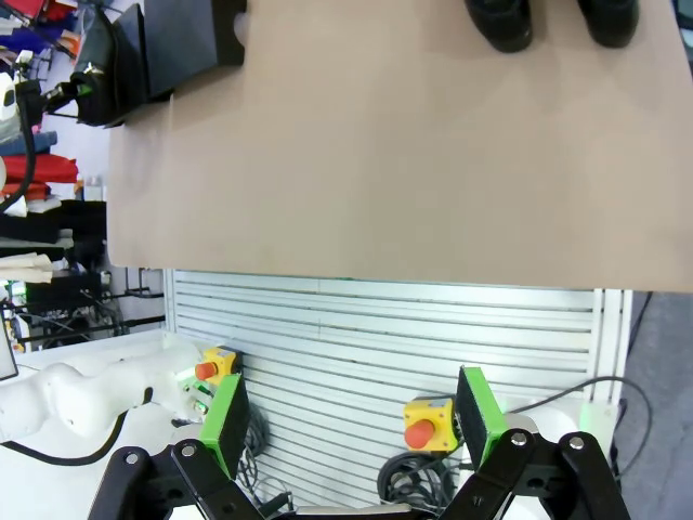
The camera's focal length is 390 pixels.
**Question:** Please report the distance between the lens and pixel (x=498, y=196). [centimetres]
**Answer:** About 42.3 cm

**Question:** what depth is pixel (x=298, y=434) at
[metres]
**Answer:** About 0.793 m

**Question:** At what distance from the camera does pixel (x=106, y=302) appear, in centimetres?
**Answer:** About 278.4 cm

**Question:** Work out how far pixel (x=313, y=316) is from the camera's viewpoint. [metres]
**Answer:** About 0.744 m

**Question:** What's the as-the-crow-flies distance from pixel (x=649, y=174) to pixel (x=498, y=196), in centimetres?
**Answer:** About 18.1 cm

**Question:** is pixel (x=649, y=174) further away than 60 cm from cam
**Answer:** No

